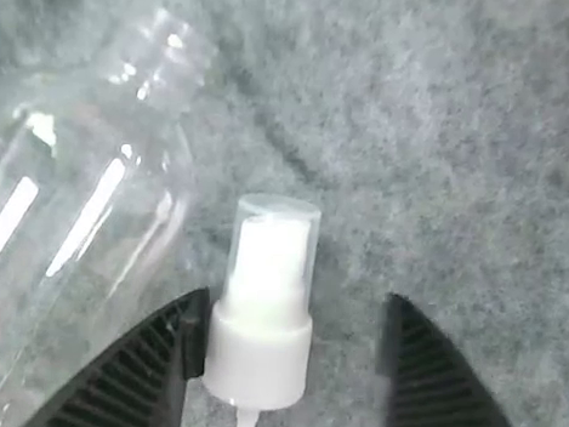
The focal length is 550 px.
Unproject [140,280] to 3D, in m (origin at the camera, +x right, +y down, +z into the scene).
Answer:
(-0.034, 0.016, 0.128)

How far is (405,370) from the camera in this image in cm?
10.4

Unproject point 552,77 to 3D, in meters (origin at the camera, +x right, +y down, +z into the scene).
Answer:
(0.060, -0.031, 0.126)

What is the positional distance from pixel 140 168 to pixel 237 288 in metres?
0.035

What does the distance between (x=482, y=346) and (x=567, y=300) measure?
24mm

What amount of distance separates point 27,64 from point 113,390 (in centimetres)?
7.1

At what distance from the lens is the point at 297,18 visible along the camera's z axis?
0.120 m

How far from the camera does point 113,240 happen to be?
125 millimetres

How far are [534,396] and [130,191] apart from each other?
0.114 m

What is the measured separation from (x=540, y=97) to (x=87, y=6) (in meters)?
0.102

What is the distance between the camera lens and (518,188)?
131mm

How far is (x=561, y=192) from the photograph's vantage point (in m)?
0.132

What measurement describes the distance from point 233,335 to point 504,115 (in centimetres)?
7.9

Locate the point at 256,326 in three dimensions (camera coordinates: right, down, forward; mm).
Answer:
(-6, 25, 118)

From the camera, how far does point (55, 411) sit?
0.294 feet

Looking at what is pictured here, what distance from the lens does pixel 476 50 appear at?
0.406 ft

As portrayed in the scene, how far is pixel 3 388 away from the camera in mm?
129

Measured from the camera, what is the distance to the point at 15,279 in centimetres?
12.5
